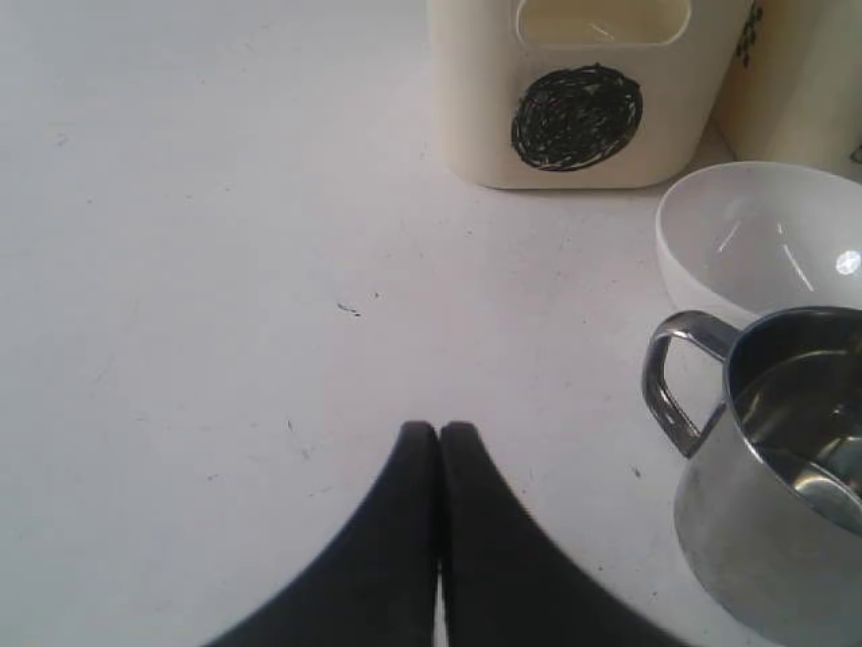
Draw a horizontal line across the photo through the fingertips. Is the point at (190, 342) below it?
no
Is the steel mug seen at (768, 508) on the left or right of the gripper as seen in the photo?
right
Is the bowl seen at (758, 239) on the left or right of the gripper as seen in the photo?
right
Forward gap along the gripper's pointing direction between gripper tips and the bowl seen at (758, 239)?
~236 millimetres
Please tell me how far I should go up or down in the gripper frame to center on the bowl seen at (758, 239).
24 millimetres down
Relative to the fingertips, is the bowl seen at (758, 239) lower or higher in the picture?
higher
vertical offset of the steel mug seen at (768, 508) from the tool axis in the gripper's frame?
41 millimetres down
